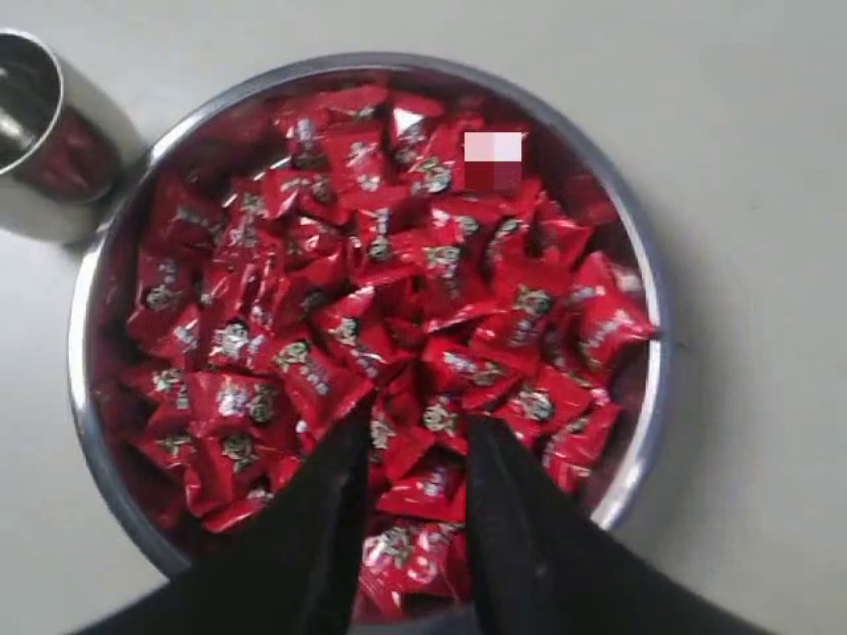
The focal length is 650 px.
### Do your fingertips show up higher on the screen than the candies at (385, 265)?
no

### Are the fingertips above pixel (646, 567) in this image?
yes

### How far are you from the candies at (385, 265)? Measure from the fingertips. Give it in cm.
15.6

